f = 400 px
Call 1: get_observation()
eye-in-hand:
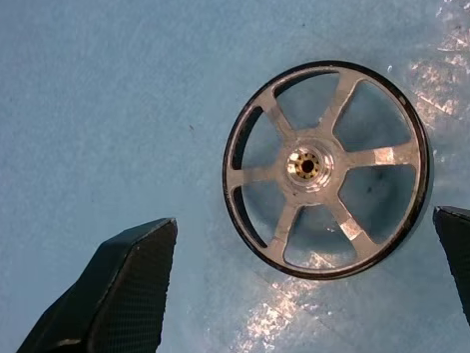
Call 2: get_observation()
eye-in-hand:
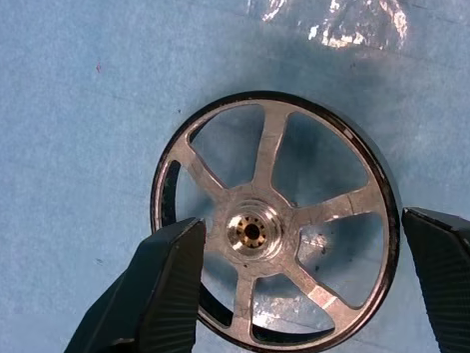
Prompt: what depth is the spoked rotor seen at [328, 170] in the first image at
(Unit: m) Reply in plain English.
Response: About 0.146 m from the camera.

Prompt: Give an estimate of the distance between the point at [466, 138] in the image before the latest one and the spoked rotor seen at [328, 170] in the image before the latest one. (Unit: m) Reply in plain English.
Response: Roughly 0.058 m.

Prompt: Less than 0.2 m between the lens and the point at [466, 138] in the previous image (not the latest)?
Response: yes

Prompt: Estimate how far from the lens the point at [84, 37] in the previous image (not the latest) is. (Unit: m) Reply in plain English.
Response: About 0.204 m from the camera.

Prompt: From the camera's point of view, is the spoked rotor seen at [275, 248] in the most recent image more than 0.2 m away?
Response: no

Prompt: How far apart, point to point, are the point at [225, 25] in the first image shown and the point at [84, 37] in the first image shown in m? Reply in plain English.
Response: Close to 0.078 m.

